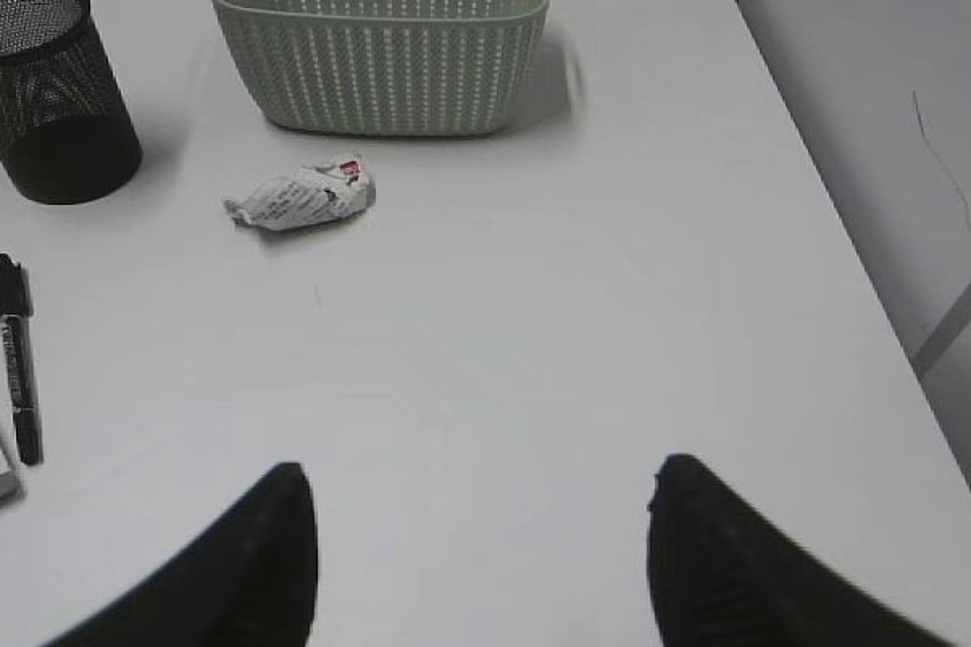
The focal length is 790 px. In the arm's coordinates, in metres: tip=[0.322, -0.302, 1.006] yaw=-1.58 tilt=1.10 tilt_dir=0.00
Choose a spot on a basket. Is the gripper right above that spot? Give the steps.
Basket: pixel (326, 65)
Going straight down, the gripper lands: below the image
Offset right in the image ≈ -0.089 m
Offset up in the image ≈ 0.370 m
Image right, in the arm's axes = (cos(yaw), sin(yaw)) = (cos(-1.58), sin(-1.58)) = (-0.009, -1.000)
Image up, in the arm's axes = (-sin(yaw), cos(yaw)) = (1.000, -0.009)
Move = offset right * image right + offset up * image up = -0.089 * (-0.009, -1.000) + 0.370 * (1.000, -0.009) = (0.371, 0.086) m
Goal = tip + move = (0.322, -0.302) + (0.371, 0.086) = (0.693, -0.216) m
Distance to move = sqrt(0.371^2 + 0.086^2) = 0.381 m
Lined up (within 0.02 m)? 0.381 >= 0.02, so no
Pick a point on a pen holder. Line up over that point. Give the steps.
Pen holder: pixel (54, 120)
Going straight down, the gripper lands: below the image
Offset right in the image ≈ -0.230 m
Offset up in the image ≈ 0.320 m
Image right, in the arm's axes = (cos(yaw), sin(yaw)) = (cos(-1.58), sin(-1.58)) = (-0.009, -1.000)
Image up, in the arm's axes = (-sin(yaw), cos(yaw)) = (1.000, -0.009)
Move = offset right * image right + offset up * image up = -0.230 * (-0.009, -1.000) + 0.320 * (1.000, -0.009) = (0.322, 0.227) m
Goal = tip + move = (0.322, -0.302) + (0.322, 0.227) = (0.644, -0.075) m
Distance to move = sqrt(0.322^2 + 0.227^2) = 0.394 m
Already lined up (within 0.02 m)? 0.394 >= 0.02, so no
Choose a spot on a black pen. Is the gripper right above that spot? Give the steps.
Black pen: pixel (12, 289)
Going straight down, the gripper lands: below the image
Offset right in the image ≈ -0.245 m
Offset up in the image ≈ 0.239 m
Image right, in the arm's axes = (cos(yaw), sin(yaw)) = (cos(-1.58), sin(-1.58)) = (-0.009, -1.000)
Image up, in the arm's axes = (-sin(yaw), cos(yaw)) = (1.000, -0.009)
Move = offset right * image right + offset up * image up = -0.245 * (-0.009, -1.000) + 0.239 * (1.000, -0.009) = (0.241, 0.243) m
Goal = tip + move = (0.322, -0.302) + (0.241, 0.243) = (0.563, -0.059) m
Distance to move = sqrt(0.241^2 + 0.243^2) = 0.342 m
Lined up (within 0.02 m)? 0.342 >= 0.02, so no
